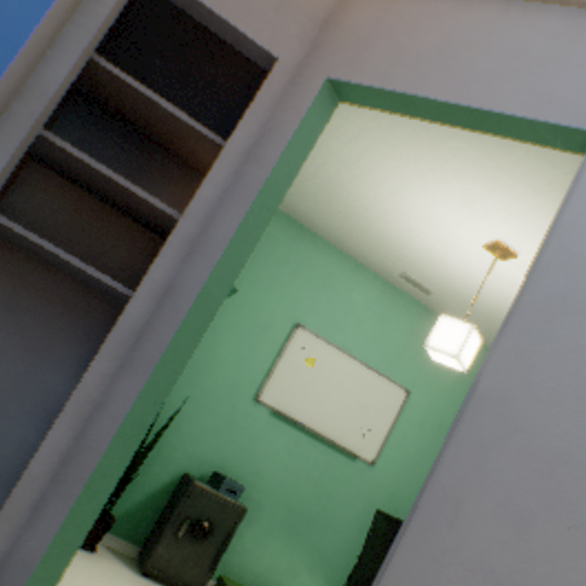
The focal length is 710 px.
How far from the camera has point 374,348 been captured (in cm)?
513

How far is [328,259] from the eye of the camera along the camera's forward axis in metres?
5.11

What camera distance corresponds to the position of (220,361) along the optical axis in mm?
4837

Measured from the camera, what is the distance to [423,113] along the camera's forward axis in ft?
7.41

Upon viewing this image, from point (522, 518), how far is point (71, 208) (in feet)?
7.33

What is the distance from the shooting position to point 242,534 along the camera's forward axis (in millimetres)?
4736

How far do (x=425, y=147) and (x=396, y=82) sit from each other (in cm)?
104

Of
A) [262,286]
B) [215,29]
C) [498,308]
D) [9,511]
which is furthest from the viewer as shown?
[262,286]

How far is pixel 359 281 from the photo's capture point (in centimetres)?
515

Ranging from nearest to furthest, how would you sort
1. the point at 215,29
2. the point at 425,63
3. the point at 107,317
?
1. the point at 425,63
2. the point at 215,29
3. the point at 107,317

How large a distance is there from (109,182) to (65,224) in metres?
0.39

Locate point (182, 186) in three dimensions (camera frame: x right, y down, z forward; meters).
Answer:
(-0.42, -0.40, 2.92)

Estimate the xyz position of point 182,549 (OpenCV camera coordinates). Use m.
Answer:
(-0.65, 1.56, 4.22)

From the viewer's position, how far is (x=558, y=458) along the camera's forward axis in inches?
39.5

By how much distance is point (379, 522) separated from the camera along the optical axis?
377 centimetres

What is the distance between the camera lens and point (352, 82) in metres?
2.33

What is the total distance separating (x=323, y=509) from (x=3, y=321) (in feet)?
9.57

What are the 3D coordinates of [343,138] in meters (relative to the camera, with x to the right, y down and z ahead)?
(0.28, -0.75, 3.61)

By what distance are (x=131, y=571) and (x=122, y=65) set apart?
9.31 feet

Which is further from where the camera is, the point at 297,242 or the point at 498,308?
the point at 297,242

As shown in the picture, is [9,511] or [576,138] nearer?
[576,138]

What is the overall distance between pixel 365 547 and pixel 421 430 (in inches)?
59.1

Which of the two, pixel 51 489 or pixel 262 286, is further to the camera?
pixel 262 286
